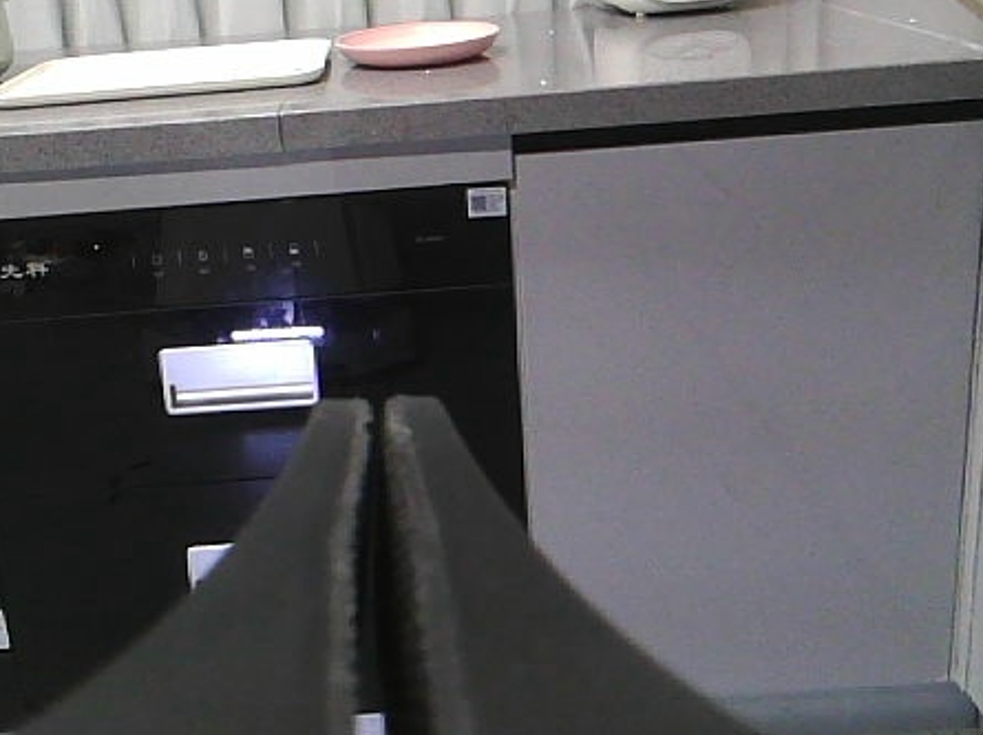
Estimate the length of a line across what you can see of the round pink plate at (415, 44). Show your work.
True size ≈ 17.8 cm
Edges: (341, 48), (493, 40)
Size in the image = √((493 − 341)² + (48 − 40)²) = 152 px
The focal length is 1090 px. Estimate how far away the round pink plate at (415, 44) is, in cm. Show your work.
Distance = focal length × true size ÷ size in the image = 1090 × 17.8 ÷ 152 = 127.6 cm
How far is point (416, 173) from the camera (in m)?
1.104
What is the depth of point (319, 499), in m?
0.093
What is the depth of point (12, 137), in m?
1.085
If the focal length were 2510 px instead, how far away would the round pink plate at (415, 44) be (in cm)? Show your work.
Distance = focal length × true size ÷ size in the image = 2510 × 17.8 ÷ 152 = 293.9 cm
